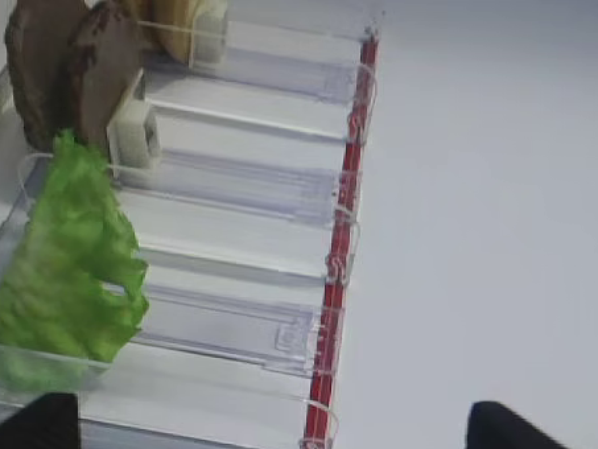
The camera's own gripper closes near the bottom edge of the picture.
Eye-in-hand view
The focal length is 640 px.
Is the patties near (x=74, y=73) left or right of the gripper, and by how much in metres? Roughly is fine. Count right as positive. -0.10
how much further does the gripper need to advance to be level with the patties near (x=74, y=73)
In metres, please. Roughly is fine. 0.23
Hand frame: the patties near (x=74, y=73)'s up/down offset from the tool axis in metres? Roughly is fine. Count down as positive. -0.05
